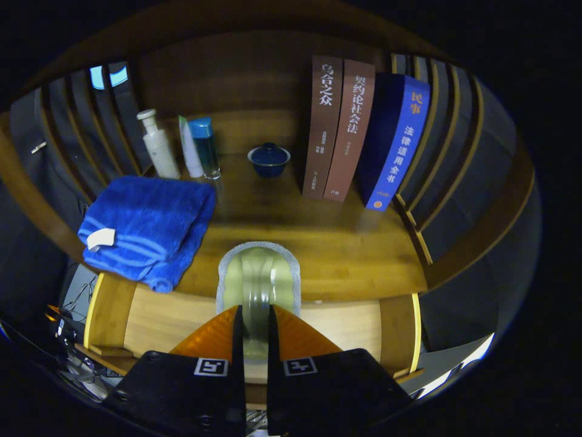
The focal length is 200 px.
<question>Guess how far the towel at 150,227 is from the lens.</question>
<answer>7.7 in</answer>
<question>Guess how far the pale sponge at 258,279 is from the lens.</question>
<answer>5.4 in</answer>
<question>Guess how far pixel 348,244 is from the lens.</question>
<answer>10.9 in</answer>
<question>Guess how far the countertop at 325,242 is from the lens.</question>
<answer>10.9 in</answer>
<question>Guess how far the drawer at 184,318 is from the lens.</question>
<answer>10.2 in</answer>
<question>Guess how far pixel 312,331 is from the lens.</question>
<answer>3.7 in</answer>
